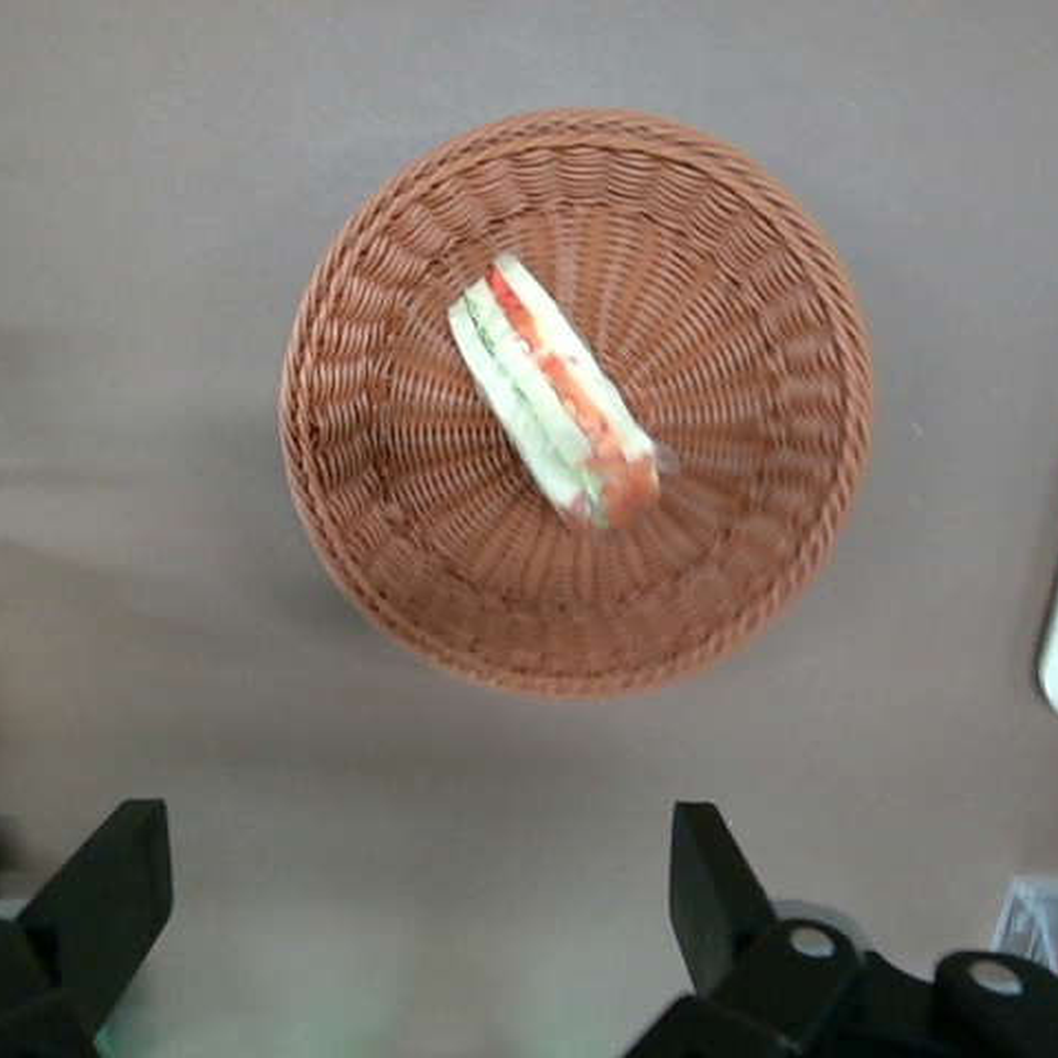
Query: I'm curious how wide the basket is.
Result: Close to 288 mm.
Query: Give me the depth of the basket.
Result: 444 mm or so.
